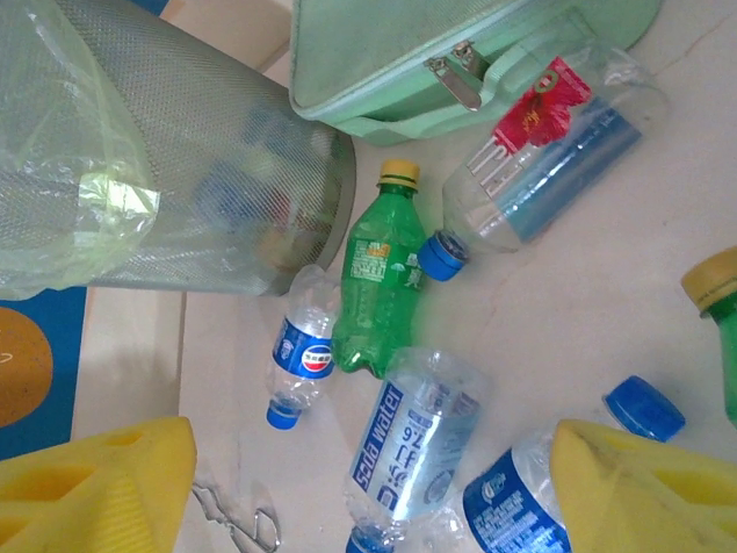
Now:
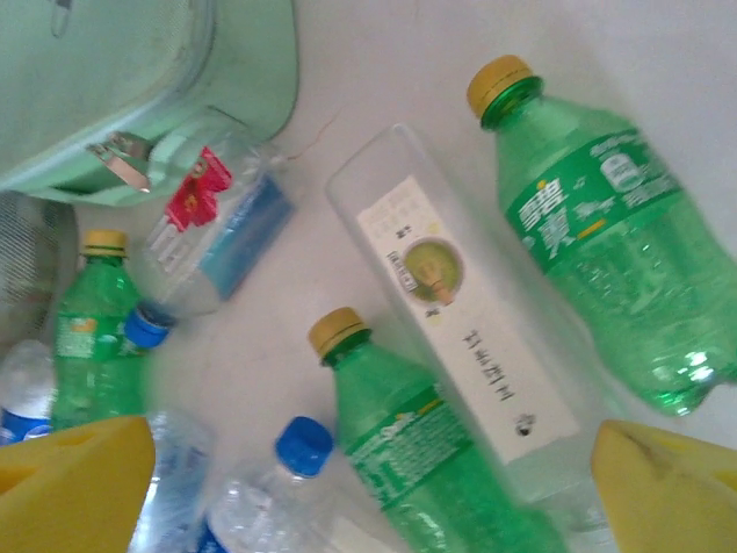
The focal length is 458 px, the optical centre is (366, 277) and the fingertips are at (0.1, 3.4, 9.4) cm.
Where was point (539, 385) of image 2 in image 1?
out of view
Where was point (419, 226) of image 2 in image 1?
out of view
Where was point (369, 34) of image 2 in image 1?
out of view
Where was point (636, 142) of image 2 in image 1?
out of view
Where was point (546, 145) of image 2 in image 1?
out of view
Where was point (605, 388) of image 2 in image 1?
out of view
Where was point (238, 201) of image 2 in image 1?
[596, 117]
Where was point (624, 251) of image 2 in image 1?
out of view
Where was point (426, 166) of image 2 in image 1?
out of view
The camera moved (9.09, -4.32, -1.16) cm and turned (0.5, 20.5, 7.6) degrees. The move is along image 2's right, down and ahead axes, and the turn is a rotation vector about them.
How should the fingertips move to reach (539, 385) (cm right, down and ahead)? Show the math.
Same point in image 1: out of view, so can't triangulate
Estimated depth: about 17.1 cm
Right of the camera = (x - centre x) * depth / focal length = (539 - 366) * 17.1 / 458 = 6.5 cm
Down from the camera = (y - centre y) * depth / focal length = (385 - 277) * 17.1 / 458 = 4.0 cm
Offset = (right, down, depth) - fingertips = (6.5, 4.0, 17.1) - (0.1, 3.4, 9.4) = (6.4, 0.6, 7.7) cm
Between the fingers? no
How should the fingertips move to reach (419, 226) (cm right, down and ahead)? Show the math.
Same point in image 1: out of view, so can't triangulate
Estimated depth: about 19.7 cm
Right of the camera = (x - centre x) * depth / focal length = (419 - 366) * 19.7 / 458 = 2.3 cm
Down from the camera = (y - centre y) * depth / focal length = (226 - 277) * 19.7 / 458 = -2.2 cm
Offset = (right, down, depth) - fingertips = (2.3, -2.2, 19.7) - (0.1, 3.4, 9.4) = (2.2, -5.6, 10.3) cm
Between the fingers? no
